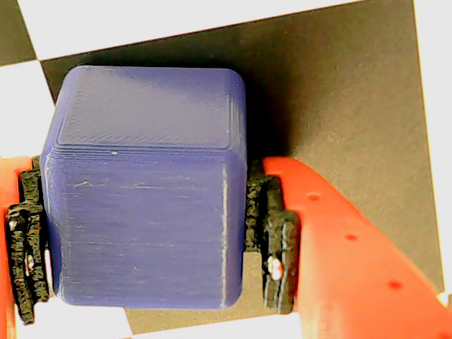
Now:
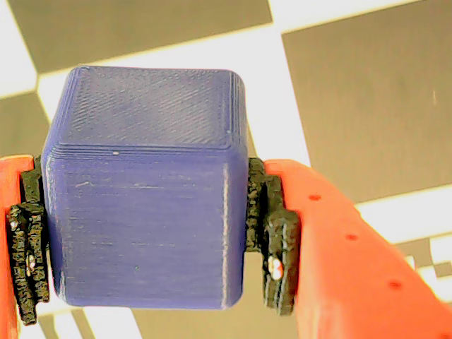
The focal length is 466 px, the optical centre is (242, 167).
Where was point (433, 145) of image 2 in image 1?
out of view
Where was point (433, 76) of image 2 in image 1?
out of view
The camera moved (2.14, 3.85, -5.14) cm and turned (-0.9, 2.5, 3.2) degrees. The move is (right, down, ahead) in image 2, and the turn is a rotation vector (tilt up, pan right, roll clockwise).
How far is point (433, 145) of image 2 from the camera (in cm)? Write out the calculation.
Match in image 1: out of view, so can't triangulate
Depth: about 13.1 cm
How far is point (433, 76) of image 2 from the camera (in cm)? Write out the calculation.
Match in image 1: out of view, so can't triangulate
Depth: about 12.2 cm
